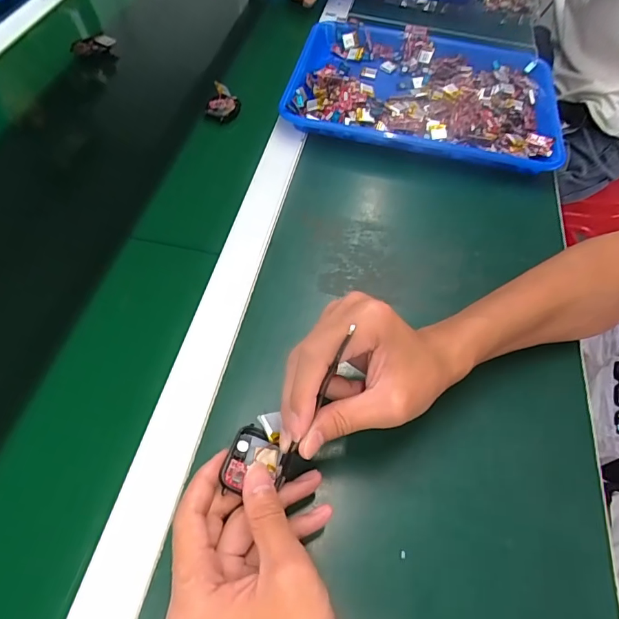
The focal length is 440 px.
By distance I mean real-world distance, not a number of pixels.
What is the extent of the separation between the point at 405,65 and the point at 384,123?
0.176 m

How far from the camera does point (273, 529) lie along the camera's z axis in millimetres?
240

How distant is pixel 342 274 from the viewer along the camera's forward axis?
424 millimetres

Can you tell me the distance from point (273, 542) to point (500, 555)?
0.164 metres

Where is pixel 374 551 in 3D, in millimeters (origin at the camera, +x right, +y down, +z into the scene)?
(44, 163, 295)

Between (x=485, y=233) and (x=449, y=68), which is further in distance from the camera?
(x=449, y=68)

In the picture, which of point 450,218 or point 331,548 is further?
point 450,218

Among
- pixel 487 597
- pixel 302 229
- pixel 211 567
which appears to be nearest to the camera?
pixel 211 567

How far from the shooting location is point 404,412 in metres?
0.268

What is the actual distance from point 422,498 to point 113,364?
32.4 centimetres

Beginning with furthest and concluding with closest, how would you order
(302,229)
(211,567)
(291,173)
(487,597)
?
(291,173)
(302,229)
(487,597)
(211,567)

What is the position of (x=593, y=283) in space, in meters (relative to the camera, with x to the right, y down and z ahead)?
(0.224, -0.021, 0.350)

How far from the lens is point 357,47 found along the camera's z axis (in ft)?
2.052

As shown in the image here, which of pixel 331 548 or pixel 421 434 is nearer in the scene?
pixel 331 548

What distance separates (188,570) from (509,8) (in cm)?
89.9

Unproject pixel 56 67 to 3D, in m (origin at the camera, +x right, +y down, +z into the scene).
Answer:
(-0.589, -0.563, 1.042)

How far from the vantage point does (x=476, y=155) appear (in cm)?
50.3

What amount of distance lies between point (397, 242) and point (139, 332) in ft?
0.917

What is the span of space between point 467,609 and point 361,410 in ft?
0.475

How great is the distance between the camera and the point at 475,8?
28.53 inches

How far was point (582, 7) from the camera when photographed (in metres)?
0.754

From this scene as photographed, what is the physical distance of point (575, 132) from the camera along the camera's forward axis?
32.38 inches

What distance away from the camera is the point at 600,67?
75.3cm
